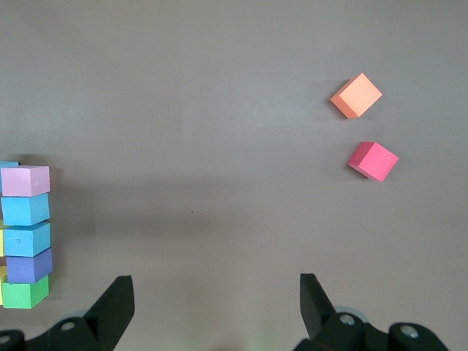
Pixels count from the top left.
If the wrist camera were rolled a half turn about its viewing axis before the shot, which side of the light blue block at column 22, row 211 would the pink block at column 371, row 160 appear on, left or right?
Answer: left
If the arm is centered on the light blue block at column 22, row 211 and needs to be centered on the pink block at column 371, row 160, does it move right or left in the camera view?
Answer: right
Which side, left or right, should the arm veer to deliberately nudge the orange block at column 358, row 95?
Answer: right
If you crop this photo a little at a time from the top edge, which of the orange block at column 358, row 95 or the light blue block at column 22, row 211 gets cut off first?
Answer: the orange block
Scanning this photo from top to bottom, which do you reach first, the orange block at column 358, row 95 or the light blue block at column 22, row 211?
Answer: the orange block
